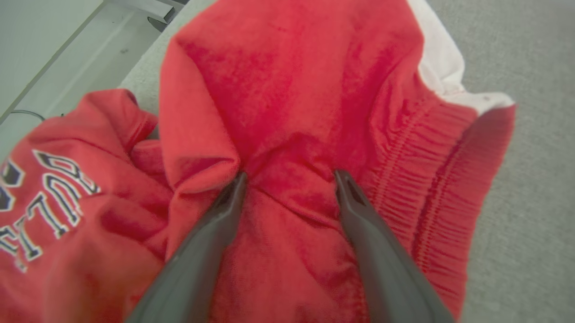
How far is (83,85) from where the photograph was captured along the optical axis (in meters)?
0.559

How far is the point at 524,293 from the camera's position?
0.080 m

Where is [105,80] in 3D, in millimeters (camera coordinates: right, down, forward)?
(-485, -241, 565)

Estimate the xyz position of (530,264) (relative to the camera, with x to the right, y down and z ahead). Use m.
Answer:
(0.097, 0.038, 0.082)

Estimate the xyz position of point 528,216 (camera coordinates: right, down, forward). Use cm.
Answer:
(9.9, 1.9, 8.5)

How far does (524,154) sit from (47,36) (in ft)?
2.930

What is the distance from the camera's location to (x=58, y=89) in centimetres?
55.6

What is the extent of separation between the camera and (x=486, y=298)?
0.266 ft

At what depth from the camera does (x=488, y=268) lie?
0.273ft

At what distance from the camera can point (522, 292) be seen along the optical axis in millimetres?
80

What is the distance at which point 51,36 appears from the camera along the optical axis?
519 mm

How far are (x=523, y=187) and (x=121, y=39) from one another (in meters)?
0.878

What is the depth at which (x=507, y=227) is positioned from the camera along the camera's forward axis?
85 mm

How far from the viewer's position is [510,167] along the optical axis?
0.089m

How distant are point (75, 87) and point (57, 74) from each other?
0.072 m
